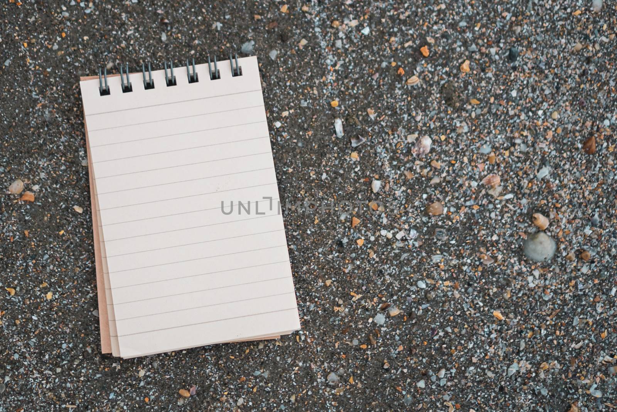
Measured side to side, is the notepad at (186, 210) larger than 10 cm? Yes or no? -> no
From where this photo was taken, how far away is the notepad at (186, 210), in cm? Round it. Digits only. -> 22
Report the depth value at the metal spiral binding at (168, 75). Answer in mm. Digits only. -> 221
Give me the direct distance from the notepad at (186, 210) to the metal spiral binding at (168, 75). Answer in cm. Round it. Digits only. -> 5
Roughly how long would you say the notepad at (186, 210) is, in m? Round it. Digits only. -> 0.10
